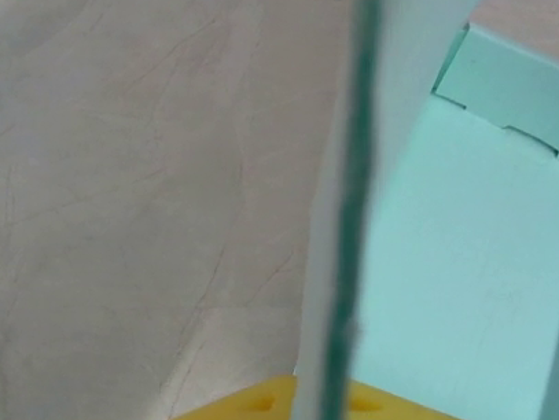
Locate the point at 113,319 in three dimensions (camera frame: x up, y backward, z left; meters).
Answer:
(-0.038, -0.192, 0.058)

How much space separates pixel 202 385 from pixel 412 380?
7.3 cm

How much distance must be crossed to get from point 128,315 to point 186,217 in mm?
41

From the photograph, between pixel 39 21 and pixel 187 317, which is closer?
pixel 187 317

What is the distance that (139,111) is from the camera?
0.225m

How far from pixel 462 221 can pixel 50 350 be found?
0.160m

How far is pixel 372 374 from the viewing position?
0.188 metres

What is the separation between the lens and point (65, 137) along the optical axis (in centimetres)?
21.8

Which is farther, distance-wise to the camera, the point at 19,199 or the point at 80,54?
the point at 80,54

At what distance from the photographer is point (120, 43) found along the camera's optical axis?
0.237 metres

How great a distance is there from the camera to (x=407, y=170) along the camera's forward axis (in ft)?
0.725

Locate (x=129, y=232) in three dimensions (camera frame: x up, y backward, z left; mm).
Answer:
(-8, -205, 56)

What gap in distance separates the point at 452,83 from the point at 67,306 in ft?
0.575

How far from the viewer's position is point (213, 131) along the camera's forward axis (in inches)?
8.84

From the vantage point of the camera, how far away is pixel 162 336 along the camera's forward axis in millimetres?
191

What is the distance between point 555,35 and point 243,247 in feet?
0.629

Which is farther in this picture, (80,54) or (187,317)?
(80,54)

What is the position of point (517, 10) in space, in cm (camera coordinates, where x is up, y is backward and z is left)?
(10.2, -26.6, -12.1)

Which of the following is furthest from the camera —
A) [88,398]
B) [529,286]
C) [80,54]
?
[80,54]

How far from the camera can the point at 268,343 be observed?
193 mm

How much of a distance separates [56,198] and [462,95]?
0.171 m

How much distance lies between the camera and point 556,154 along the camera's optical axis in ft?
0.754

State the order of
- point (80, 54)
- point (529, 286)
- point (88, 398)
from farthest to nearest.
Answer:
1. point (80, 54)
2. point (529, 286)
3. point (88, 398)
